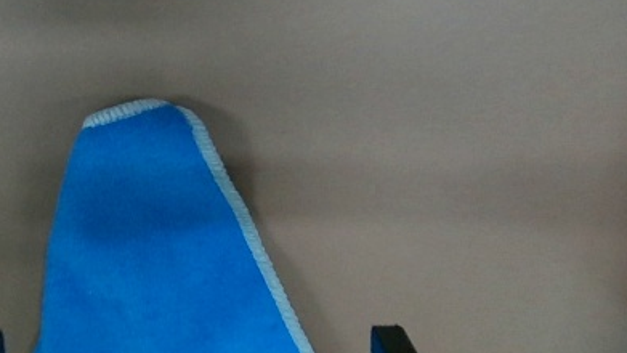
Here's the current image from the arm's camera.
jaw tips to the cloth seen at column 182, row 318 forward along the gripper's axis (mm): 134
TCP lateral offset to the cloth seen at column 182, row 318 (mm; positive means right): -12
